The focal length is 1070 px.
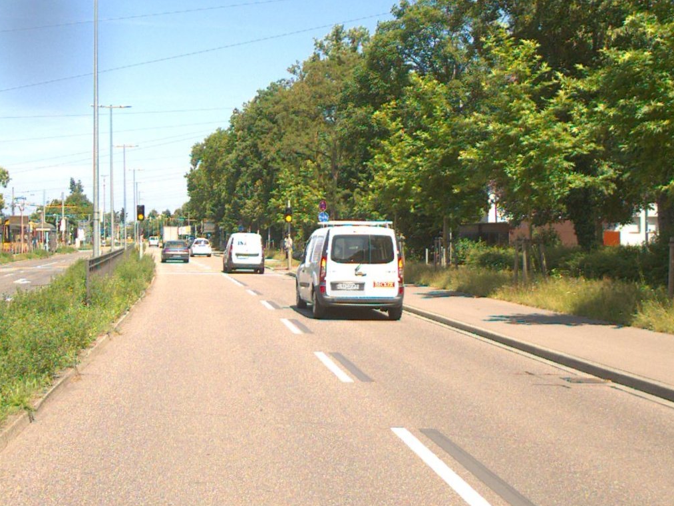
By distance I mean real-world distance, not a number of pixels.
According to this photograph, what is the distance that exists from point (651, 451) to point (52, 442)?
4507 millimetres

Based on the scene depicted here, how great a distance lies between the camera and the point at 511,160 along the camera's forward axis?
25664mm

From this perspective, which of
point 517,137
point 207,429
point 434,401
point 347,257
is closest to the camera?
point 207,429

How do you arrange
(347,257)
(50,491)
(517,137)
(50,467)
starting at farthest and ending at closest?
(517,137) > (347,257) > (50,467) > (50,491)

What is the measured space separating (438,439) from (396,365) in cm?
500

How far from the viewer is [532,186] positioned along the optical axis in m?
26.3

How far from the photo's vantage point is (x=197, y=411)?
31.4 feet

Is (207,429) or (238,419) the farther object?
(238,419)

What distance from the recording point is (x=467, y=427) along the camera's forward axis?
9170 mm

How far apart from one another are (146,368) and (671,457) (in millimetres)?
6442

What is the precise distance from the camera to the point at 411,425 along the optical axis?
9278mm

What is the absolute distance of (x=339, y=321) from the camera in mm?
20366

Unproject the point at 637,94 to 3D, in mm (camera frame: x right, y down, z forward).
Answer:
(4600, -2329, 17047)

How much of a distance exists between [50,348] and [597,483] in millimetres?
5703

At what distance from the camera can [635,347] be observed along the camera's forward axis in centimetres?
1500

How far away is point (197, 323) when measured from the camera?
62.4 ft

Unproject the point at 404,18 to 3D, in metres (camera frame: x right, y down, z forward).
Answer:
(3.33, -11.15, 54.06)

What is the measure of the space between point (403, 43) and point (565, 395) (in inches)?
1741

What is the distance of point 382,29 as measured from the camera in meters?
56.5

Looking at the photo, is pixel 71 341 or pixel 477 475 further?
pixel 71 341

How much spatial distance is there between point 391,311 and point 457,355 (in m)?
5.96

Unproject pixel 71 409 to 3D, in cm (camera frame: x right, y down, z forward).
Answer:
(-238, 134, 948)

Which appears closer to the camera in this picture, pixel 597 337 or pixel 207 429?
pixel 207 429
